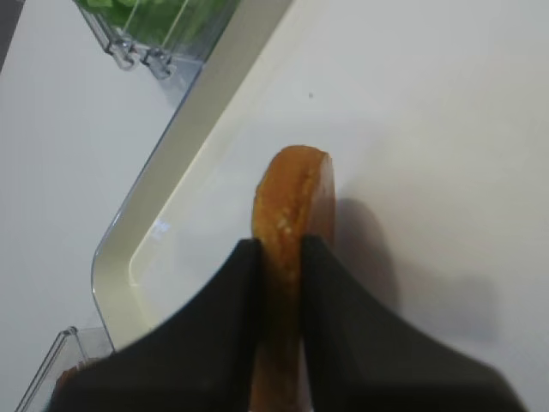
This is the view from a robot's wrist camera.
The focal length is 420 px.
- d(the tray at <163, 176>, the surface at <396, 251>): 16 cm.
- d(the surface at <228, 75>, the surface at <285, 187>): 15 cm.
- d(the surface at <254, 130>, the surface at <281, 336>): 16 cm.
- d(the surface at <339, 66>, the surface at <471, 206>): 9 cm.
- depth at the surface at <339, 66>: 21 cm.
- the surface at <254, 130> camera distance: 25 cm.
